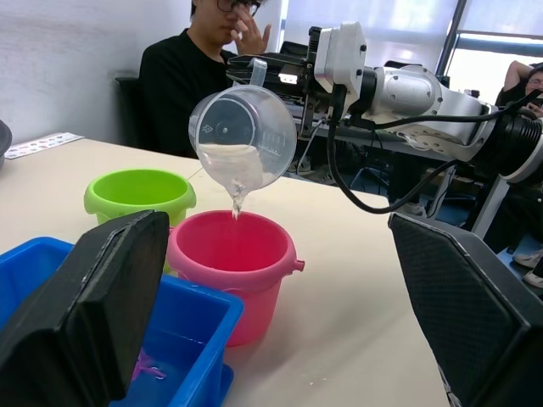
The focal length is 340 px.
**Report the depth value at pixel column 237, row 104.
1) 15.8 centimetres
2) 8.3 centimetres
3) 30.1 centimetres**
3

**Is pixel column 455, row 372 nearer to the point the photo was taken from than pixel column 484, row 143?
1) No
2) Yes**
2

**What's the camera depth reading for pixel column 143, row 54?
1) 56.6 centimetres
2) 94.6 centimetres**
2

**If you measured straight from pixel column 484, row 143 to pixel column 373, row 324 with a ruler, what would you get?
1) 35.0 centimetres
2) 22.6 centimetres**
2

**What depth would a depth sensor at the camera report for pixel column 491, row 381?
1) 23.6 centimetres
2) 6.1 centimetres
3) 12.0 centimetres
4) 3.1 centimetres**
2

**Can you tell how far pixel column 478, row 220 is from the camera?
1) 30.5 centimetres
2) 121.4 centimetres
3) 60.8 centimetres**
2

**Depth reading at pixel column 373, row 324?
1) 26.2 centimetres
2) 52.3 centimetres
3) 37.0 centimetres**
3

